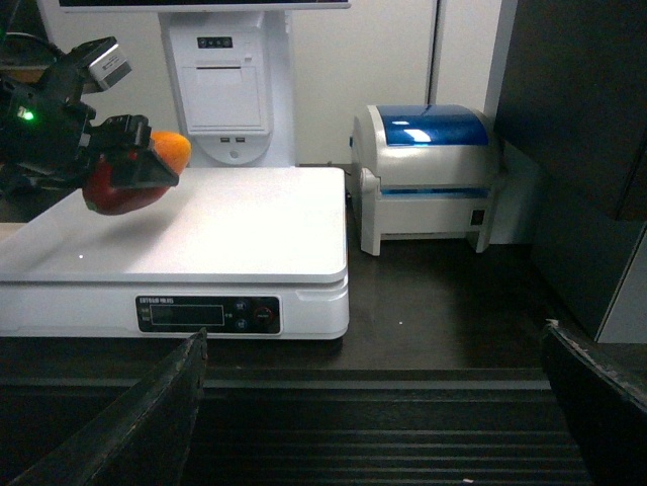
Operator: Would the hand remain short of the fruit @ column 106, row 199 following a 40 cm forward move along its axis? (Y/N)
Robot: N.
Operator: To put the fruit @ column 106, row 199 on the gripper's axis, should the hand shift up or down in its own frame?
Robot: To aim directly at the fruit @ column 106, row 199, the end effector must shift, in its own frame, down.
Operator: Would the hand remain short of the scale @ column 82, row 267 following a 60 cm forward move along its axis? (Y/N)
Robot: N.
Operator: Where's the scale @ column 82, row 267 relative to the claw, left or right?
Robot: Left for the scale @ column 82, row 267.
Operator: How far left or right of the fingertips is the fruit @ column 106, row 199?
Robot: Close to 202 mm left.
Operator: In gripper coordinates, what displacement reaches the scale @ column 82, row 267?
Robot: You'd move 238 mm left, 128 mm down and 233 mm forward.
